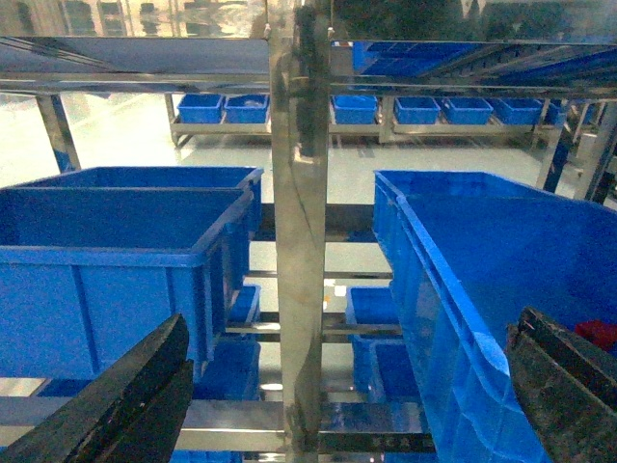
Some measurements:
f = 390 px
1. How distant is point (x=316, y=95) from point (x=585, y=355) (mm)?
Just about 202 mm.
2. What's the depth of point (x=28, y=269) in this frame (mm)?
The depth is 415 mm.
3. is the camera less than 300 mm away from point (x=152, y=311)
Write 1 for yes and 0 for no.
0
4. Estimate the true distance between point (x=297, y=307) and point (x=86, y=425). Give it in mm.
Just about 262 mm.
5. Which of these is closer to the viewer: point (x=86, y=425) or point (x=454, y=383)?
It looks like point (x=86, y=425) is nearer.
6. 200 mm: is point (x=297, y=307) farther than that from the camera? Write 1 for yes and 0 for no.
1
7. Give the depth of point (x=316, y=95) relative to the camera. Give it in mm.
Roughly 239 mm.
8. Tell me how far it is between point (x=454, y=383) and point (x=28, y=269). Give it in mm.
The distance is about 443 mm.
